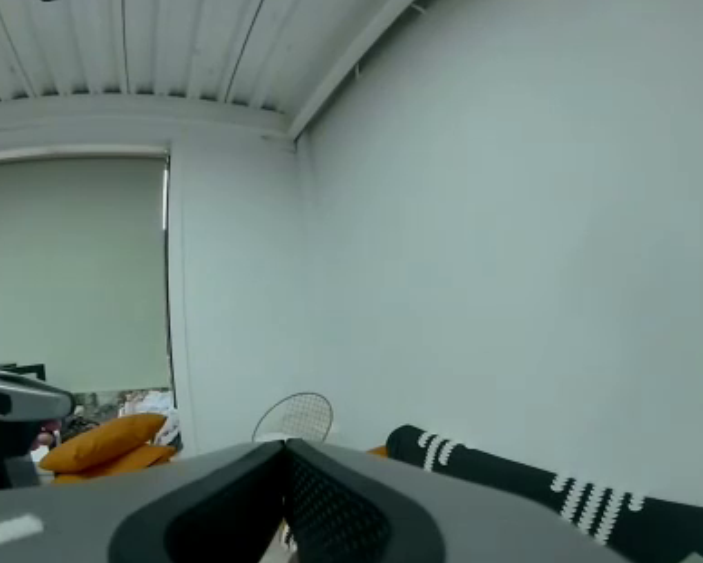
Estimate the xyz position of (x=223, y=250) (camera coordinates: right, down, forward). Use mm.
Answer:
(-816, -216, 1643)

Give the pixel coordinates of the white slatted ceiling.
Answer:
[169,0]

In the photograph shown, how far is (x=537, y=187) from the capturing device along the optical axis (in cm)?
81.0

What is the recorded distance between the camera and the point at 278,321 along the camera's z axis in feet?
5.84

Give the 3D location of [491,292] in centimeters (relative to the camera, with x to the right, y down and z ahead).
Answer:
(49.5, 3.0, 94.7)

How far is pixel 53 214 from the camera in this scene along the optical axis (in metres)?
1.14

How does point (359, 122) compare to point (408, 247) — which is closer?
point (408, 247)

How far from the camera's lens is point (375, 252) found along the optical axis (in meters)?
1.44

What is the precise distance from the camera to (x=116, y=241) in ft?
4.50

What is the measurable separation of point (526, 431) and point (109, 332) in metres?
2.17

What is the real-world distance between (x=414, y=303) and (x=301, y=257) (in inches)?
38.52

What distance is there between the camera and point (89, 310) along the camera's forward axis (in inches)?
48.14

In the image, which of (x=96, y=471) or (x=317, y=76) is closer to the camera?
(x=96, y=471)

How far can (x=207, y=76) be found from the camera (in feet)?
4.55

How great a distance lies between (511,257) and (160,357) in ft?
6.31

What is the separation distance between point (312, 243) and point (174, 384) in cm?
132.8

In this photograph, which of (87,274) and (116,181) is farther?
(116,181)

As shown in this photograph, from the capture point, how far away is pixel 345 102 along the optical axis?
1.61m
